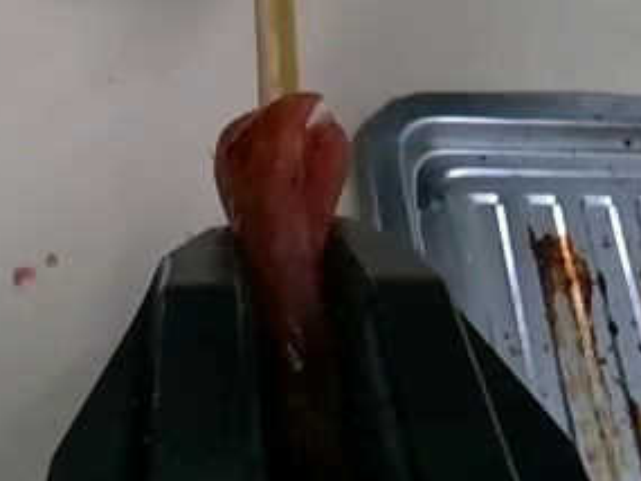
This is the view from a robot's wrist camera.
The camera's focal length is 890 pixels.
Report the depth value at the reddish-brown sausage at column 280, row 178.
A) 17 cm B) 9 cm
B
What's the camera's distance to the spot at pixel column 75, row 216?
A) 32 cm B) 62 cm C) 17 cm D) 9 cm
C
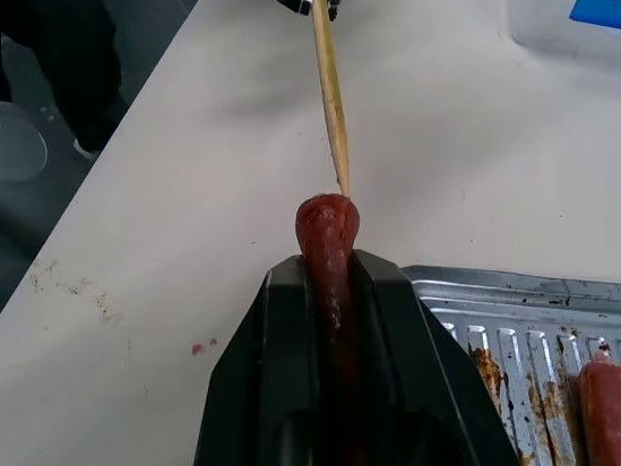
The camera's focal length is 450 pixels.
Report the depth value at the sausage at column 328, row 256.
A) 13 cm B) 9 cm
B
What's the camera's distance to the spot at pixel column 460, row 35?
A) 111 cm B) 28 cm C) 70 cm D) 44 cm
B
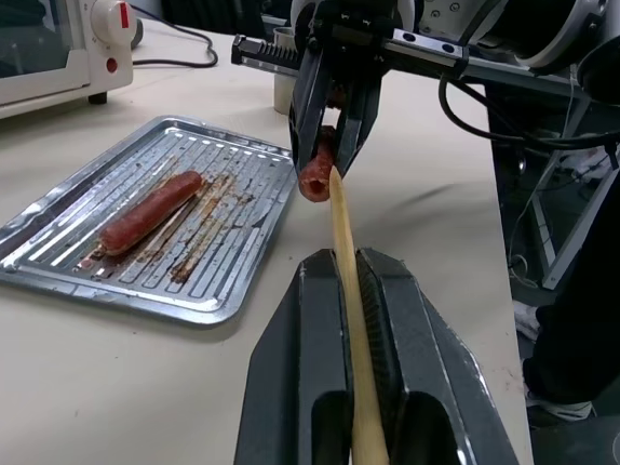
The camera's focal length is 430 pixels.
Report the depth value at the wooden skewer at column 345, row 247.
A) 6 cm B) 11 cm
B
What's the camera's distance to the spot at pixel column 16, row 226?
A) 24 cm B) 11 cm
A
